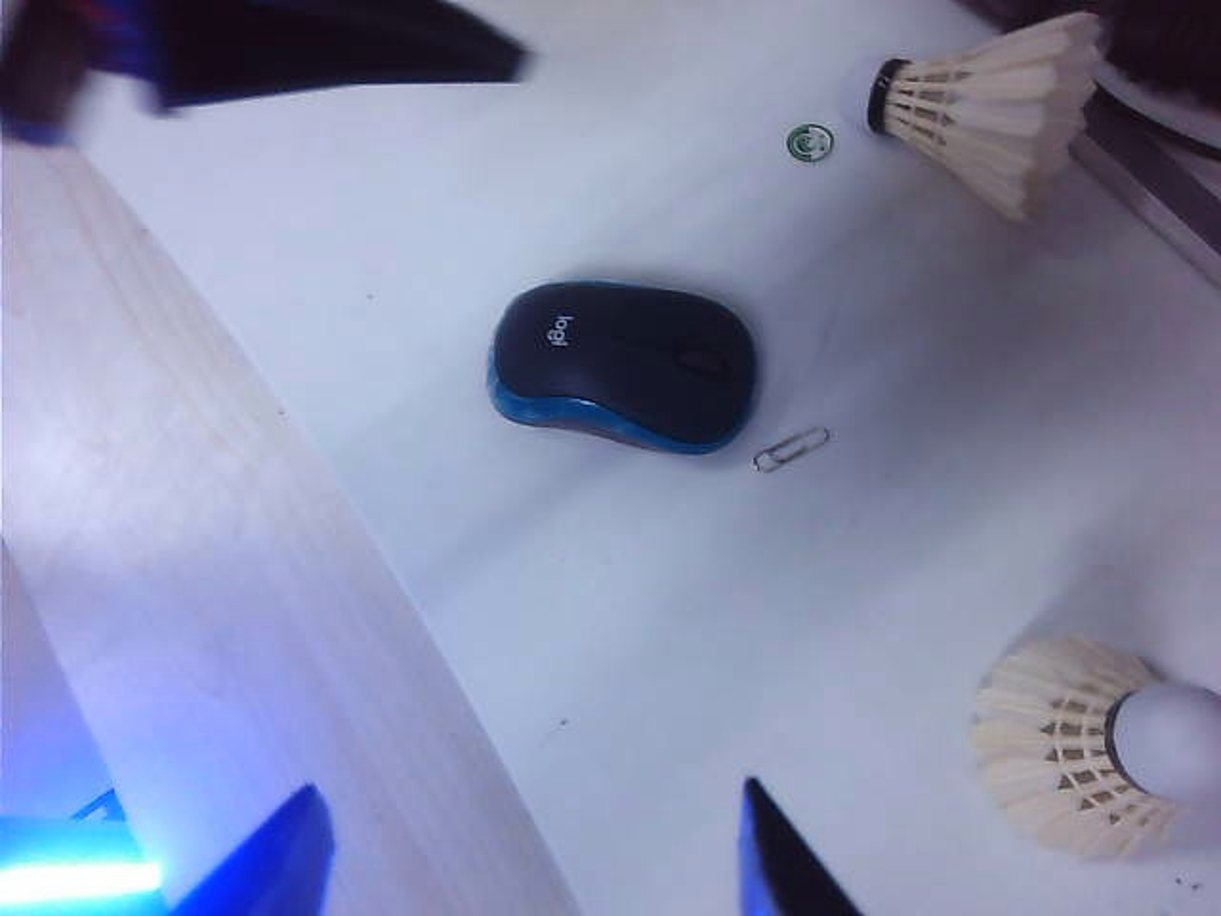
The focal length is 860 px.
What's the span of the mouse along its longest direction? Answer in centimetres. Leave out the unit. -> 9
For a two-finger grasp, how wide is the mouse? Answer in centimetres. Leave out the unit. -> 5
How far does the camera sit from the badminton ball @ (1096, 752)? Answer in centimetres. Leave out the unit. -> 22
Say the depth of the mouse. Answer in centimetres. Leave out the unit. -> 29
